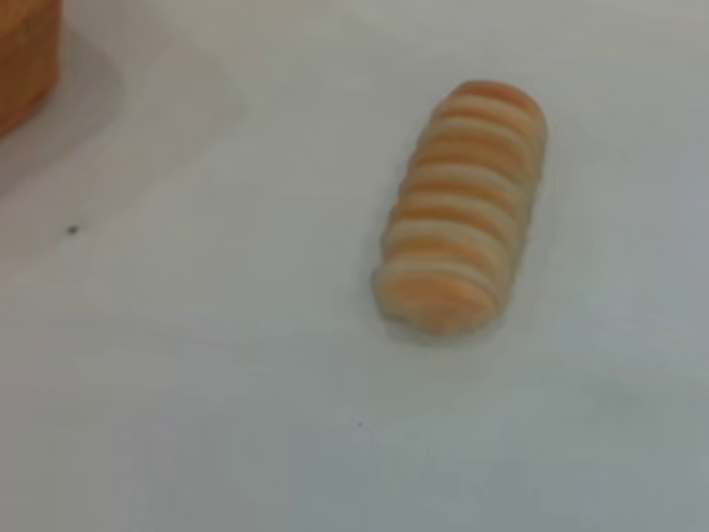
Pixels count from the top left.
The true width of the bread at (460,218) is 5.9 centimeters.
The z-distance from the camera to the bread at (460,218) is 48.3 centimeters.
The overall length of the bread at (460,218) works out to 12.7 centimeters.
